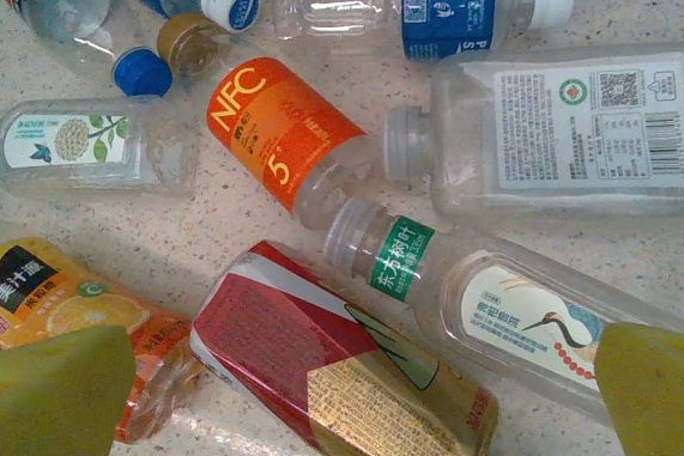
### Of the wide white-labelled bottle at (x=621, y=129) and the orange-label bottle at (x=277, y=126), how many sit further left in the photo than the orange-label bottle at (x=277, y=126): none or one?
none

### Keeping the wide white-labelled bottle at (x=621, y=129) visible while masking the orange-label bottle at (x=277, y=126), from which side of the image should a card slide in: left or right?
left

